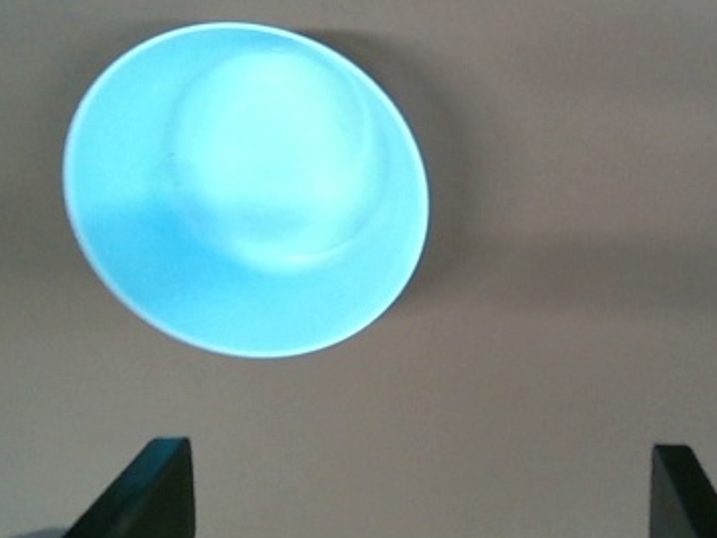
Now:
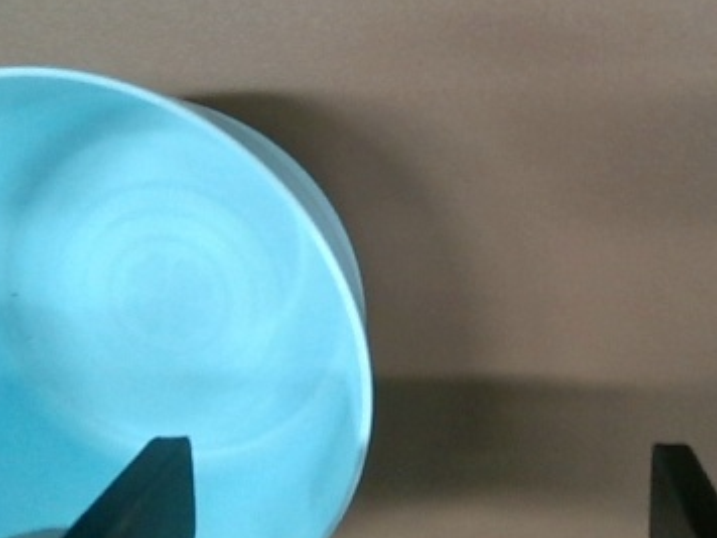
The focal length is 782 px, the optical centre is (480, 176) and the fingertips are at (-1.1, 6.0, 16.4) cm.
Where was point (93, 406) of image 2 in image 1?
[219, 229]
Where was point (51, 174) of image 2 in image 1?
[200, 79]
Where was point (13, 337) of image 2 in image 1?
[169, 183]
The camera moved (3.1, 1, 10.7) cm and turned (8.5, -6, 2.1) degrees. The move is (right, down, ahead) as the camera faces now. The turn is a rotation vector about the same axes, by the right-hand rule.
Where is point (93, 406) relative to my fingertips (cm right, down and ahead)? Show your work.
In image 1: (219, 229)
Lens distortion: small
Corrected for the turn = (219, 229) rotated by (-8.5, 6, -2.1) degrees = (307, 352)
Shift in x = 307 - 93 = 214 px
Pixels from centre = 307 - 480 = -173 px
Depth = (focal length * move right - pixels from centre * move ahead) / shift = (782 * 3.1 - (-173) * 10.7) / 214 = (2424.2 - (-1851.1)) / 214 = 4275.3 / 214 = 20.0 cm
Right of the camera = (x - centre x) * depth / focal length = (93 - 480) * 20.0 / 782 = -9.9 cm
Down from the camera = (y - centre y) * depth / focal length = (406 - 176) * 20.0 / 782 = 5.9 cm
Offset = (right, down, depth) - fingertips = (-9.9, 5.9, 20.0) - (-1.1, 6.0, 16.4) = (-8.8, -0.1, 3.6) cm
Is that point where the fingertips would close? no
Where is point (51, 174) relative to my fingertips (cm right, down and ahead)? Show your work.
In image 1: (200, 79)
Lens distortion: small
Corrected for the turn = (200, 79) rotated by (-8.5, 6, -2.1) degrees = (290, 205)
Shift in x = 290 - 51 = 239 px
Pixels from centre = 290 - 480 = -190 px
Depth = (focal length * move right - pixels from centre * move ahead) / shift = (782 * 3.1 - (-190) * 10.7) / 239 = (2424.2 - (-2033)) / 239 = 4457.2 / 239 = 18.6 cm
Right of the camera = (x - centre x) * depth / focal length = (51 - 480) * 18.6 / 782 = -10.2 cm
Down from the camera = (y - centre y) * depth / focal length = (174 - 176) * 18.6 / 782 = 0.0 cm
Offset = (right, down, depth) - fingertips = (-10.2, 0.0, 18.6) - (-1.1, 6.0, 16.4) = (-9.1, -6.0, 2.2) cm
Is that point where the fingertips would close? no
